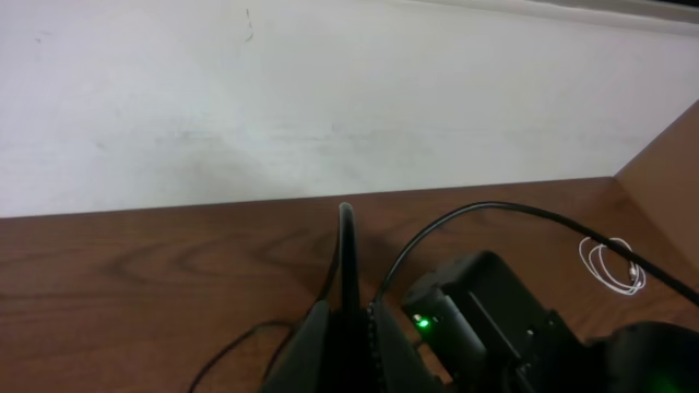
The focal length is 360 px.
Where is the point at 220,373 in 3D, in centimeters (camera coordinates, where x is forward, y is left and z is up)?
(43.8, 16.4, -22.0)

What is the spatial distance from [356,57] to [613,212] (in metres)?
0.73

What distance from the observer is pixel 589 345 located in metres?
0.20

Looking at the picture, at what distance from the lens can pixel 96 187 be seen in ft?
1.65

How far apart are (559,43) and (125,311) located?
2.327 ft

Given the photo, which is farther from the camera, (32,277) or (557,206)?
(557,206)

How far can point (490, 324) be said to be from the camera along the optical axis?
184mm

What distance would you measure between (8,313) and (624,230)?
108.2 cm

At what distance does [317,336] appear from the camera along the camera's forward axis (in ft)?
0.24

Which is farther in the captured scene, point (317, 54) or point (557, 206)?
point (557, 206)

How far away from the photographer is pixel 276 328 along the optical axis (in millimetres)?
489

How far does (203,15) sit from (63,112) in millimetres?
206

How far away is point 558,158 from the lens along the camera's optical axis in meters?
0.77

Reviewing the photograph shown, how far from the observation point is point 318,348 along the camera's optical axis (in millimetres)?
68

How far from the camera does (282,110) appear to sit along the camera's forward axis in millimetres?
482

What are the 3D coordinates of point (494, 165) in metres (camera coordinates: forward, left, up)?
(0.720, -0.289, 0.064)

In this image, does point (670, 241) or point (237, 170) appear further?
point (670, 241)

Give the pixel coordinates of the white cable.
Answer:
[612,265]

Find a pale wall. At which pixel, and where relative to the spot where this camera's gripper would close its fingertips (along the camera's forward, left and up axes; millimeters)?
(327, 98), offset (390, 33, 168)
